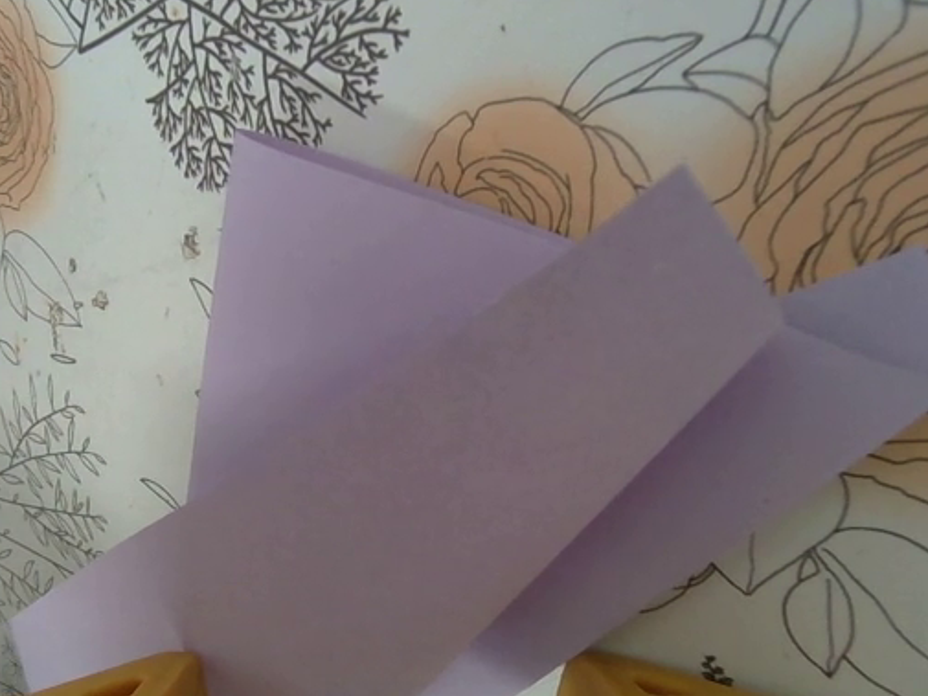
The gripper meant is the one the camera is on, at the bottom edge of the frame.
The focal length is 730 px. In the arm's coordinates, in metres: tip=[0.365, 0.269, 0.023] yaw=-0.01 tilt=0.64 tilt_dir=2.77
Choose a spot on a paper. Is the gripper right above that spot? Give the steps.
Paper: at (855, 377)
Spot straight below the gripper: (390, 686)
Gap right in the picture ~ 0.045 m
Gap up in the picture ~ 0.044 m
Picture right, in the arm's axes = (cos(yaw), sin(yaw)) = (cos(-0.01), sin(-0.01)) = (1.000, -0.010)
Picture up, in the arm's axes = (-sin(yaw), cos(yaw)) = (0.010, 1.000)
Move = gap right * picture right + gap up * picture up = 0.045 * (1.000, -0.010) + 0.044 * (0.010, 1.000) = (0.045, 0.044) m
New position = tip + move = (0.365, 0.269) + (0.045, 0.044) = (0.410, 0.313) m
Length of the move = sqrt(0.045**2 + 0.044**2) = 0.063 m
Lined up (within 0.02 m)? 0.063 >= 0.02, so no
